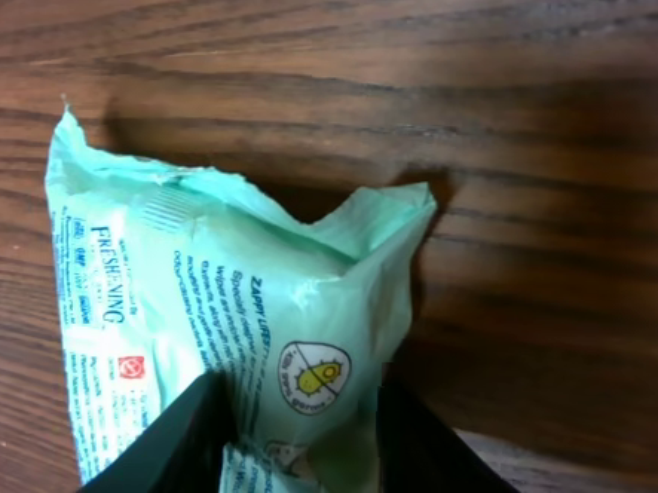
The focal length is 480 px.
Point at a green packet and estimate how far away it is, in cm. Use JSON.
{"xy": [207, 300], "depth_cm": 8.9}
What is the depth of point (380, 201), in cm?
8.9
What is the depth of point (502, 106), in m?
0.081
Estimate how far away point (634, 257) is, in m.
0.078
